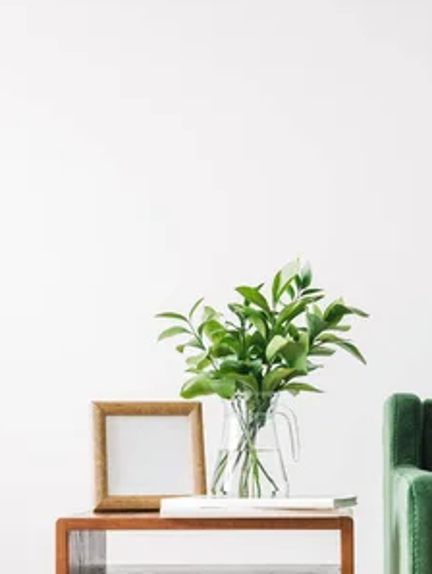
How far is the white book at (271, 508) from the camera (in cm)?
175.2
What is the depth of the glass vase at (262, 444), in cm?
191.4
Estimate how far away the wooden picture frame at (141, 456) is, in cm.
192.7
